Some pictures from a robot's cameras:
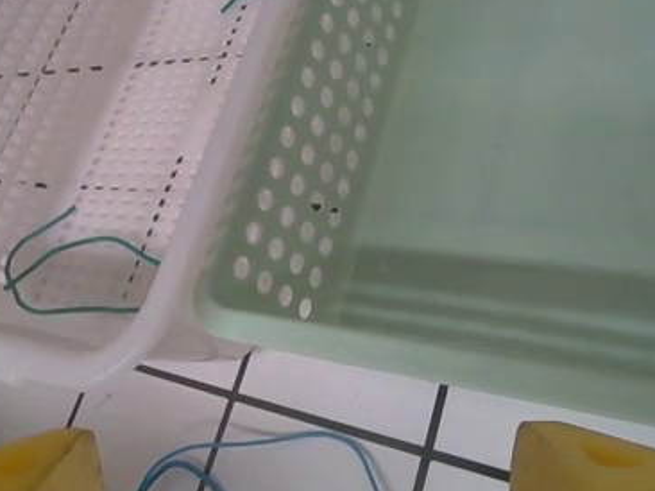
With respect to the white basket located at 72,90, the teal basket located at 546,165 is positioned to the right in the frame.
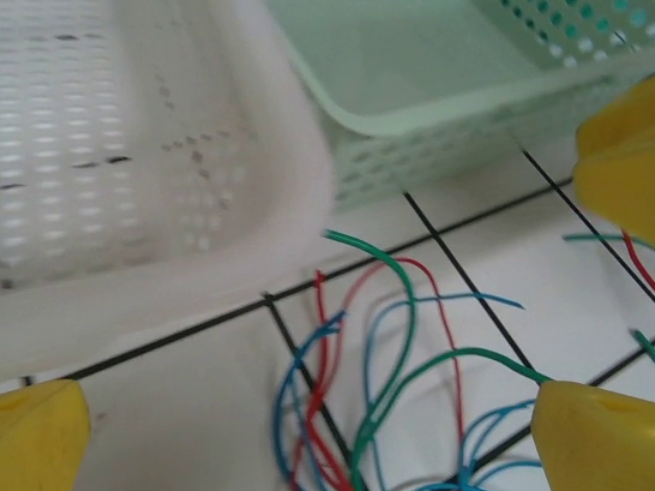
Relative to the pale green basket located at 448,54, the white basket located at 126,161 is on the left in the image.
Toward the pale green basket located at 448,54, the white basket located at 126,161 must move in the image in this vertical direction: up.
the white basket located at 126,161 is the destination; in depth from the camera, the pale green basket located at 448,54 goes closer
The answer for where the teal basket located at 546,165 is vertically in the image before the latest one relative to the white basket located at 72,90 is down.
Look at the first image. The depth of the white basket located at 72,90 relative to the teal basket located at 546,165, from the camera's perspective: farther.
